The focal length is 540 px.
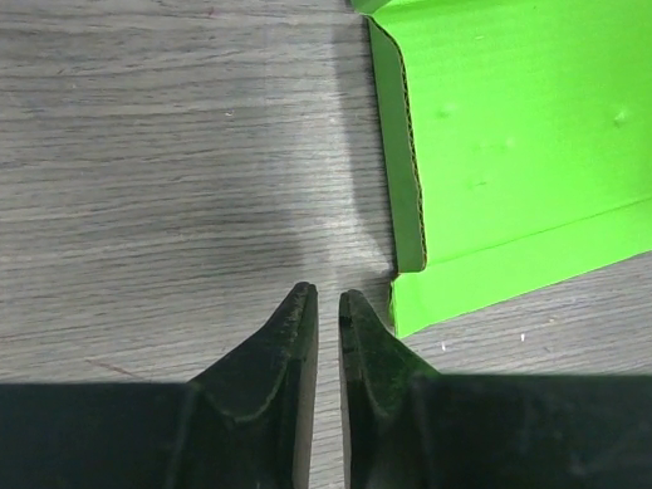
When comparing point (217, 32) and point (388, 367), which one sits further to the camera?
point (217, 32)

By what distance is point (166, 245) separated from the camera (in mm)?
152

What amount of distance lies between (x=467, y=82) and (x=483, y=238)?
5.2cm

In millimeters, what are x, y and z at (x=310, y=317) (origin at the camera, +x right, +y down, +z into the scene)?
(-3, 16, 123)

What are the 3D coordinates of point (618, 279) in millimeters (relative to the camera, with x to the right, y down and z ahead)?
(116, 14, 213)

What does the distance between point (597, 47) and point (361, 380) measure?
147 mm

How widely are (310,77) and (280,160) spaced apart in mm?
24

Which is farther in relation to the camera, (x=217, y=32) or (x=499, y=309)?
(x=499, y=309)

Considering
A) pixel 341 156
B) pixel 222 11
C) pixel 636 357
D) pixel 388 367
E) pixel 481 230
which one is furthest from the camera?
pixel 636 357

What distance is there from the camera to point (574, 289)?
20.7 centimetres

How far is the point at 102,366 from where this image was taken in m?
0.158

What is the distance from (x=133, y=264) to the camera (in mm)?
151

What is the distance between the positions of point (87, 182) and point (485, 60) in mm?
118

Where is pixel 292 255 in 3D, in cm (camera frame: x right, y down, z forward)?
(-1.0, 0.3, 16.5)

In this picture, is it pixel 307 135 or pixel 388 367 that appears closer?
pixel 388 367

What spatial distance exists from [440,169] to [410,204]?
1.5cm

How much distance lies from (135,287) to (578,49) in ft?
0.503

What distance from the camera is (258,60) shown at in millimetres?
142

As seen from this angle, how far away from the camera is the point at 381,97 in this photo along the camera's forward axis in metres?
0.154

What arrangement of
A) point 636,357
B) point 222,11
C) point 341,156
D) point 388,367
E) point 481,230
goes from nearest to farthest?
point 388,367 → point 222,11 → point 341,156 → point 481,230 → point 636,357

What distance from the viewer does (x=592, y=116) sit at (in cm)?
17.8

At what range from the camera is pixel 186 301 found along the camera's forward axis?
0.159m

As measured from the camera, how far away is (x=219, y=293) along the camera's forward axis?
0.162 metres
